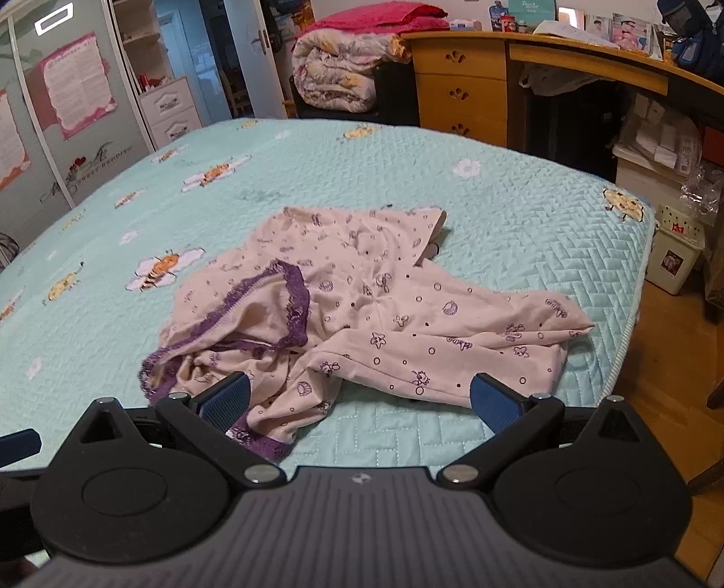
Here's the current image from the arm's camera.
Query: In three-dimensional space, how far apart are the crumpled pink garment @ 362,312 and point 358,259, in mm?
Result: They're about 72 mm apart.
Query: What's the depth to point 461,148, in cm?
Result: Around 54.8 cm.
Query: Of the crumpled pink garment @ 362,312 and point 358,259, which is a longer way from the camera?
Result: Point 358,259 sits farther back.
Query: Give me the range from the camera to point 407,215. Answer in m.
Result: Looks like 0.392 m.
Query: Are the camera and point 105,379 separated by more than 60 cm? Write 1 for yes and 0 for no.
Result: 0
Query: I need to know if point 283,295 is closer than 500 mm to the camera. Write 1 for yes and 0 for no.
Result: 1
